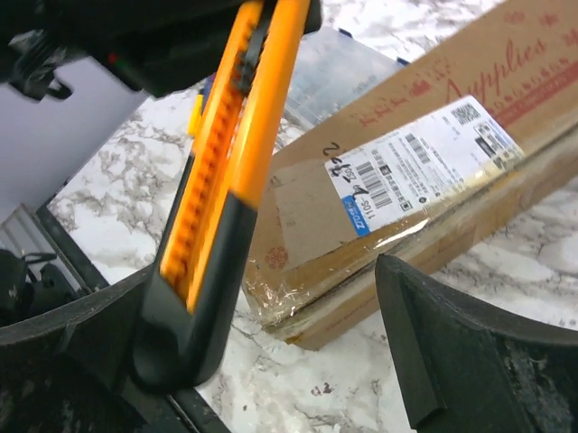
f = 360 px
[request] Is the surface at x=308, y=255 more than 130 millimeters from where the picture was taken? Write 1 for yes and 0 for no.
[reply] 1
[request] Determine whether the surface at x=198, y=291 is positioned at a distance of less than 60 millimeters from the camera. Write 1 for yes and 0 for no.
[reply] 0
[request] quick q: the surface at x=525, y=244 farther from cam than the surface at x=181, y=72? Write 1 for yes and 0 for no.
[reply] 1
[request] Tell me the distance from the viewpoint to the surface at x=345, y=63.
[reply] About 517 millimeters
